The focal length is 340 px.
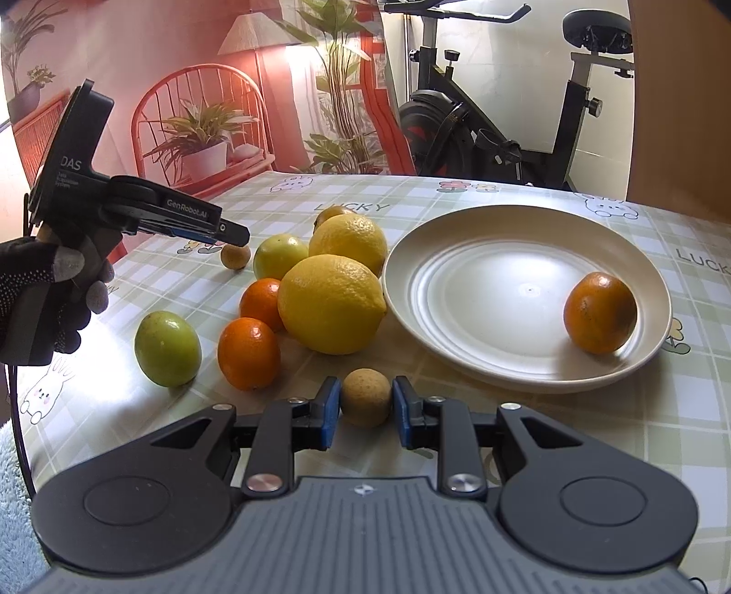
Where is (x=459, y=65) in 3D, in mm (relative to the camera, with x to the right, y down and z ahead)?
(417, -1002, 1157)

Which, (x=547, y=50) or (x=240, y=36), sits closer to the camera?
(x=240, y=36)

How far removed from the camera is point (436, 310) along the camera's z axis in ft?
0.692

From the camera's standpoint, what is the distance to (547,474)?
5.4 cm

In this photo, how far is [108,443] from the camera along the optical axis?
0.516 ft

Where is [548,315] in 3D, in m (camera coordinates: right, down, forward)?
(0.117, 0.010, 0.190)

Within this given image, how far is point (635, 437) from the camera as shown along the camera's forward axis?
115 mm

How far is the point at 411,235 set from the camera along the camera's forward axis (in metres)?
0.253

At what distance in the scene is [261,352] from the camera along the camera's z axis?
0.578ft

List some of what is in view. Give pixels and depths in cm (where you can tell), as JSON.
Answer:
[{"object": "green lime-like fruit", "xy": [168, 348], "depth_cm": 17.7}, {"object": "black glove", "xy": [20, 273]}, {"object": "small tan round fruit", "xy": [367, 398], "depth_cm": 12.4}, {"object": "yellow-green fruit", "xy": [280, 256], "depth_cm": 23.9}, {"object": "cream round plate", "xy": [457, 347]}]

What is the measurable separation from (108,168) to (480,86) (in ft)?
4.551

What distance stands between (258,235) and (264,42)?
80.4 cm

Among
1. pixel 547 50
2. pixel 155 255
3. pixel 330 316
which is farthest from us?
pixel 547 50

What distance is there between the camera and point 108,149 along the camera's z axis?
2.077 ft

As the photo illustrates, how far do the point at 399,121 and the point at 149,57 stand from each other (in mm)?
959

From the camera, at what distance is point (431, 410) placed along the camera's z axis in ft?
0.311

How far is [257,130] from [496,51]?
3.271 ft

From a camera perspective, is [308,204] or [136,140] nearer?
[308,204]
